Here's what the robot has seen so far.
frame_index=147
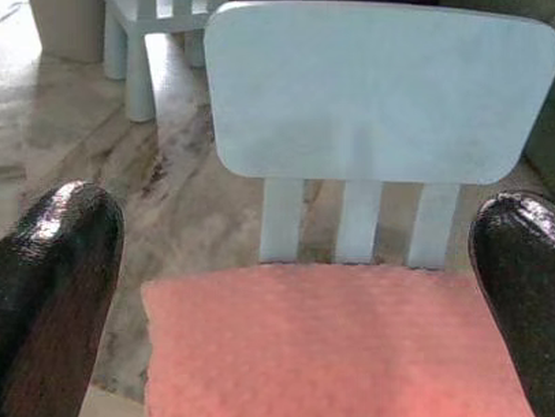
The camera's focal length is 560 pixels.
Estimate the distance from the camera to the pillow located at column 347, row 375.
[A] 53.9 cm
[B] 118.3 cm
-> A
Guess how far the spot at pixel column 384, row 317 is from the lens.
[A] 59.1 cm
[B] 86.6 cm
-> A
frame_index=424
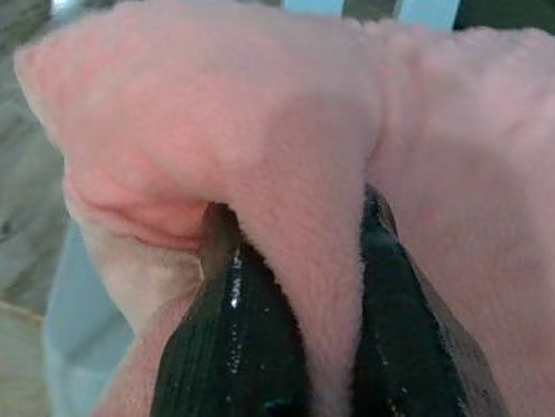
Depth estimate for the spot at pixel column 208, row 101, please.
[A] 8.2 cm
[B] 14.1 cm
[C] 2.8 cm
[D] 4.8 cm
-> A
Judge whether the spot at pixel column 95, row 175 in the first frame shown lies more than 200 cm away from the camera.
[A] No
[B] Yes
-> A
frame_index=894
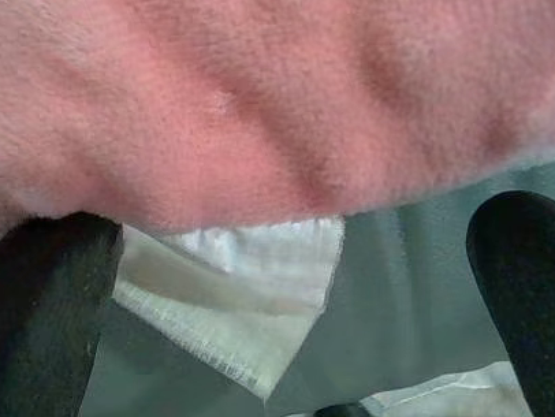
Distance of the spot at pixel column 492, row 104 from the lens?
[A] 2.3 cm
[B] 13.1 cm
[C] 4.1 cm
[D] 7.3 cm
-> D
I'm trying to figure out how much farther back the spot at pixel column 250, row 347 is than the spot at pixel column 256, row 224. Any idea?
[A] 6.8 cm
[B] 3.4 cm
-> A
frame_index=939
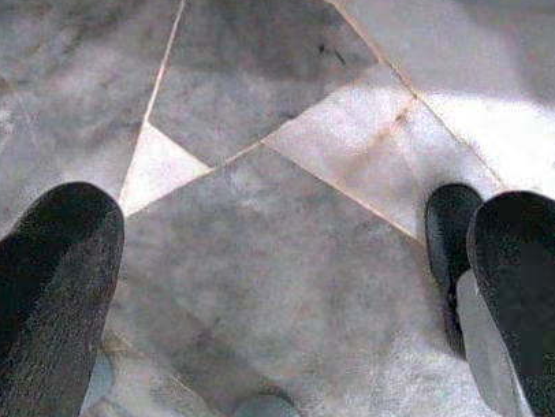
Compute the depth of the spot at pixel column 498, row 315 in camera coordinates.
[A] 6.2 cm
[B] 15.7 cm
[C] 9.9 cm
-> C
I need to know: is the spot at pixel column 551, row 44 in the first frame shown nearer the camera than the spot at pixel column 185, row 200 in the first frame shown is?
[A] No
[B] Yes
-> B
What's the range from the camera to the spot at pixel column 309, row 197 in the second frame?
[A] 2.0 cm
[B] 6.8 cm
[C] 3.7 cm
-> B
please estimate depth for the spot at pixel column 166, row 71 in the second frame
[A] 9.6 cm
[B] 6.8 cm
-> A
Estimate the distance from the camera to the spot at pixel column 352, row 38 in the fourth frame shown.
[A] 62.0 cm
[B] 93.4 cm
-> A
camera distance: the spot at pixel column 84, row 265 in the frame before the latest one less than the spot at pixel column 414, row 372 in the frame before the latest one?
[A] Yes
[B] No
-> A
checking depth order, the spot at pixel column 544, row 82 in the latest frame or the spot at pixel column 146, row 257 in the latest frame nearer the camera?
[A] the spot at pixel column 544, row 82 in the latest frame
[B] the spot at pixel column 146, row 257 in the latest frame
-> A
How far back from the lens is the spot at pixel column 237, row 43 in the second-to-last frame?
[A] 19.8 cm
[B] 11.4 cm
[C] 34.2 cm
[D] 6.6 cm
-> D
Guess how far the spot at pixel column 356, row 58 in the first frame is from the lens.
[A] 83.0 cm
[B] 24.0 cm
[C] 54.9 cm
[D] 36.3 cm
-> C
